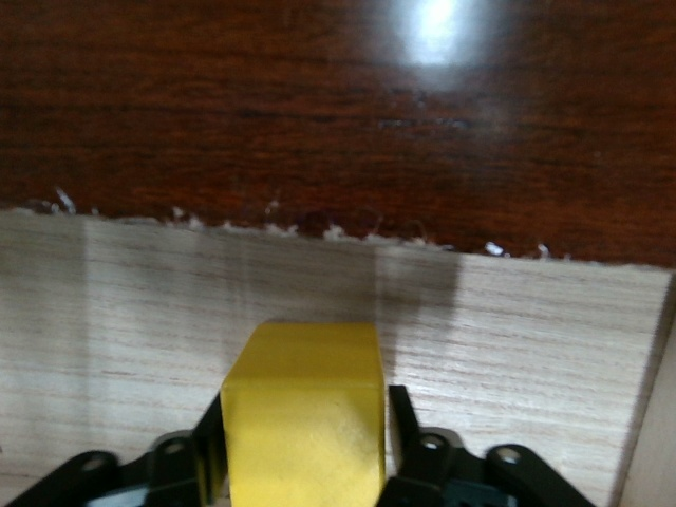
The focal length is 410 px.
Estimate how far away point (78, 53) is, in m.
0.071
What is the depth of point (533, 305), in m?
0.165
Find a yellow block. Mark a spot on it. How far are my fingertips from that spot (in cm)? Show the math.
Where the fingertips would meet: pixel (313, 404), depth ≈ 16.4 cm
Yellow block: pixel (303, 390), depth ≈ 12.4 cm
Forward = object depth - fingertip depth = 12.4 - 16.4 = -4.0 cm
Right of the fingertips ≈ 0.0 cm
Down from the fingertips ≈ -1.9 cm
Distance = sqrt(forward^2 + right^2 + down^2) = sqrt((-4.0)^2 + 0.0^2 + (-1.9)^2) = 4.4 cm
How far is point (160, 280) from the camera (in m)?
0.169
